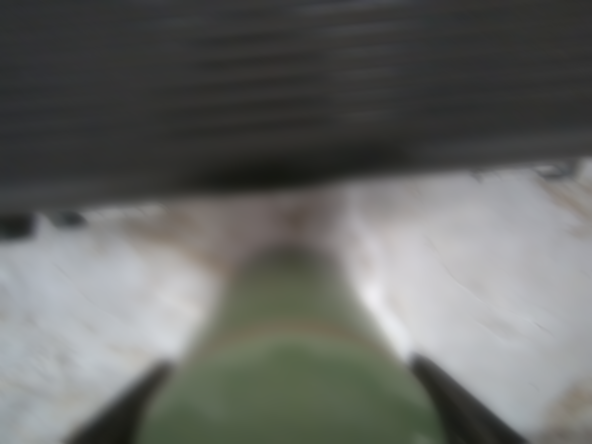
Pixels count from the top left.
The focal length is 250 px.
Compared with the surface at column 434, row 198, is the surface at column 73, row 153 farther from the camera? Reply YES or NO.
NO
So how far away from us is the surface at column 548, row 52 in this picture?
0.070 m
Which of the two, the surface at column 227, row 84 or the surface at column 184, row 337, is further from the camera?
The surface at column 184, row 337
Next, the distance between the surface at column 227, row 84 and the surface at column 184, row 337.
0.133 m
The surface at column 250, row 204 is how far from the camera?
0.135 m
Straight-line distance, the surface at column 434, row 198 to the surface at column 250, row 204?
0.101 m
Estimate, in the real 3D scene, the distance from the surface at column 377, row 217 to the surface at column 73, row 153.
0.128 m
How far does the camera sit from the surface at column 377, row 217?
0.138 m
